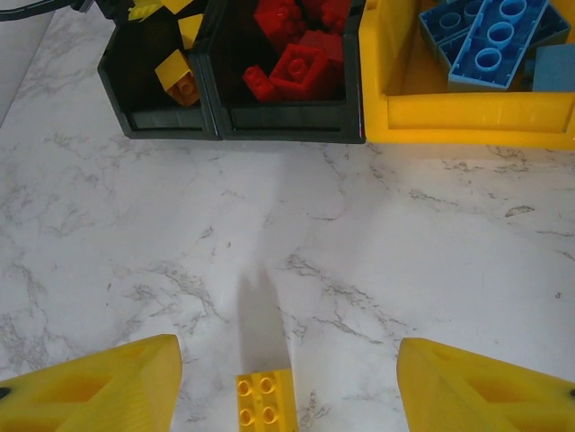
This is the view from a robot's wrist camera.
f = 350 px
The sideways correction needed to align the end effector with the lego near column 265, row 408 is 1.4cm to the left.
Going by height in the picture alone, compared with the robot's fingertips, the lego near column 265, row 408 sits lower.
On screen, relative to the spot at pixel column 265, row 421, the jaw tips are higher.
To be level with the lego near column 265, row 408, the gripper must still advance 7.3cm.
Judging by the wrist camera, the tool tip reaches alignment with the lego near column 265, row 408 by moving down.
